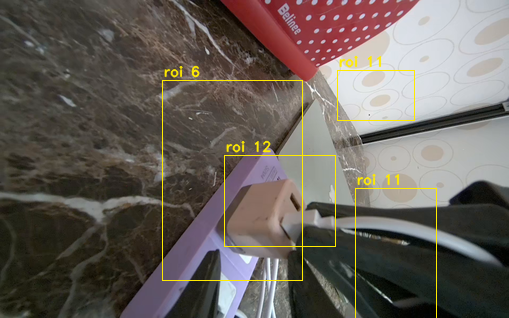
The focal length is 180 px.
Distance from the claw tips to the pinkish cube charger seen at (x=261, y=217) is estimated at 2cm.
